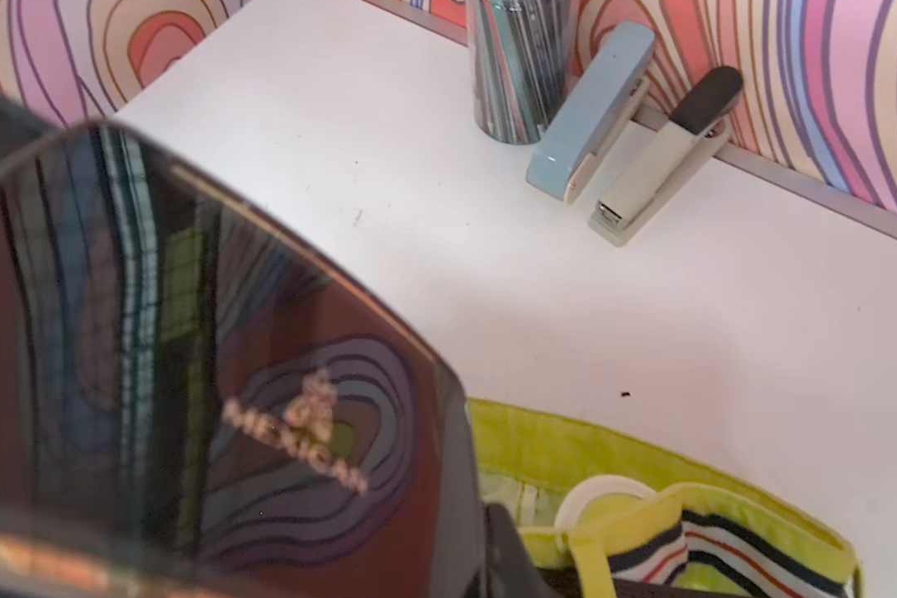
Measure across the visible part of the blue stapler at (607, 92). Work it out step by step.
Actual span: about 15.6 cm
Edge pixels: (544, 192), (649, 28)
Span in the image = sqrt((649 - 544)^2 + (192 - 28)^2) = 195 px
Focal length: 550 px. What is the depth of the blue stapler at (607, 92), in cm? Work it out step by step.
Distance = focal length * actual span / span in the image = 550 * 15.6 / 195 = 44.0 cm
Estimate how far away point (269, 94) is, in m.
0.575
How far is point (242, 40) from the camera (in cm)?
62.7
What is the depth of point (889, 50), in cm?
37.4
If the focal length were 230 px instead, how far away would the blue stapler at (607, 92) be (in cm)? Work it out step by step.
Distance = focal length * actual span / span in the image = 230 * 15.6 / 195 = 18.4 cm
